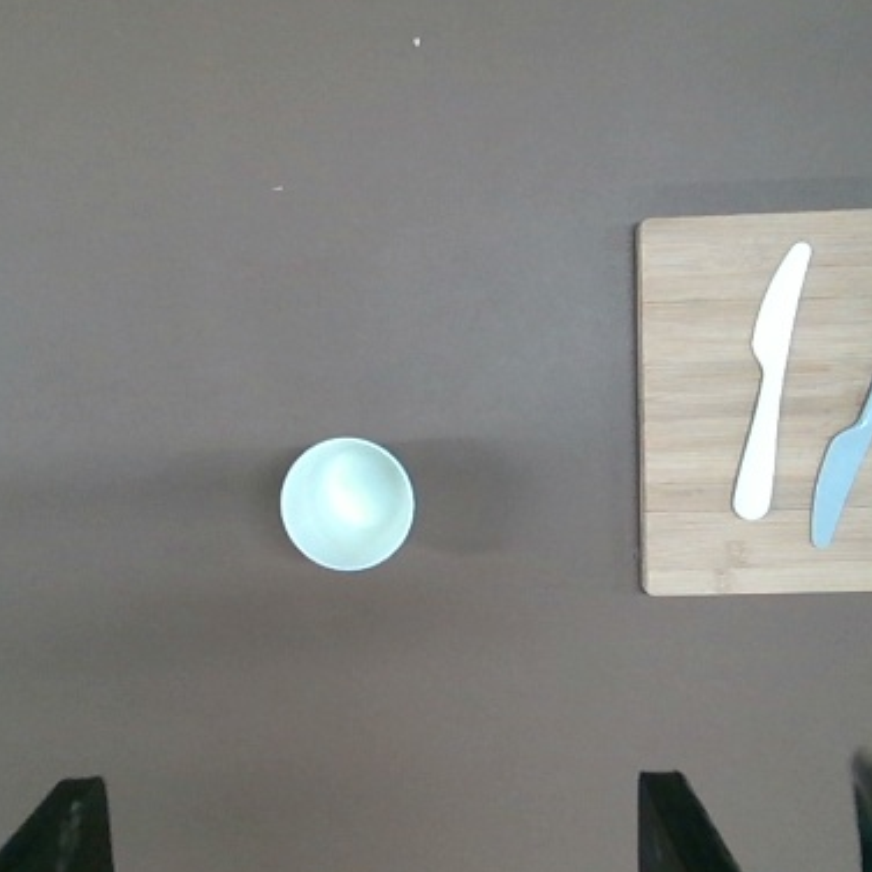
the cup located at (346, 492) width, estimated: 0.08 m
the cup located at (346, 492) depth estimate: 0.57 m
